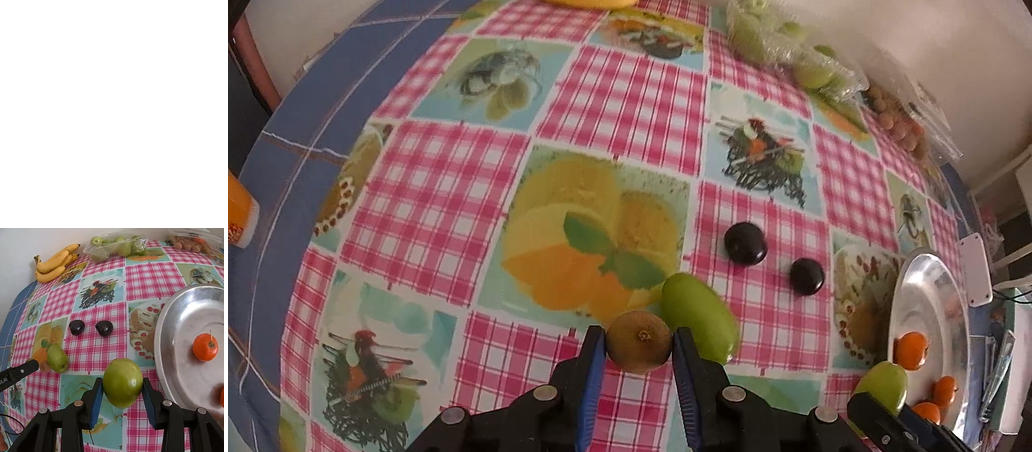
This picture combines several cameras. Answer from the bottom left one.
In reality, the round green fruit seen at (122, 382) is 3.8 cm wide.
For the round green fruit seen at (122, 382) versus the round silver metal tray seen at (172, 325), the deeper object is the round silver metal tray.
Between the round silver metal tray seen at (172, 325) and the round green fruit seen at (122, 382), the distance is 10.9 cm.
